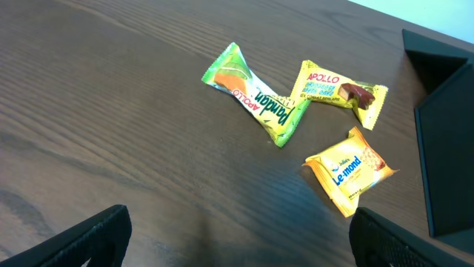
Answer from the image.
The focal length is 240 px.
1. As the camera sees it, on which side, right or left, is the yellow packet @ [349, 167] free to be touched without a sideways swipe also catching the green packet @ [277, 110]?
right
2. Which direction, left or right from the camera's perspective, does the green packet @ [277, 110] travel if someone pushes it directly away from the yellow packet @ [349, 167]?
left
